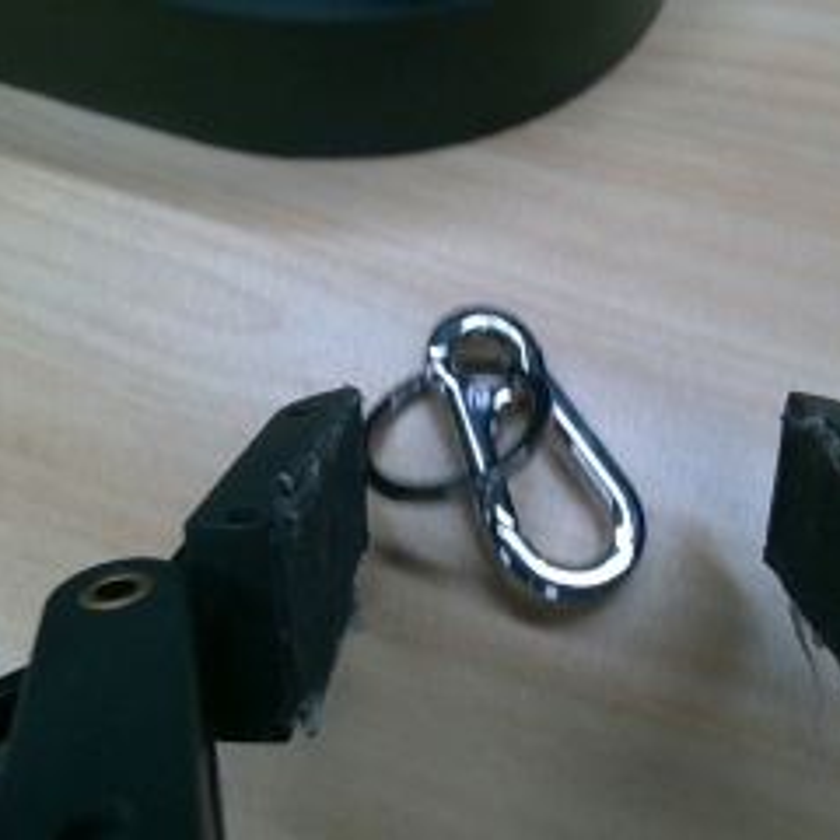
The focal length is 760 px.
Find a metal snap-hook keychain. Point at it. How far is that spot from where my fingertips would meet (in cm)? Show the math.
Where the fingertips would meet: at (566, 463), depth: about 11.2 cm
Metal snap-hook keychain: at (477, 386), depth: about 11.9 cm
Forward = object depth - fingertip depth = 11.9 - 11.2 = 0.7 cm
Right of the fingertips: about -1.3 cm
Down from the fingertips: about -1.2 cm
Distance = sqrt(forward^2 + right^2 + down^2) = sqrt(0.7^2 + (-1.3)^2 + (-1.2)^2) = 1.9 cm
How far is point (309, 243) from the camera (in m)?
0.133
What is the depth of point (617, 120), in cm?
15.0
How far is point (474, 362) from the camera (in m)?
0.124
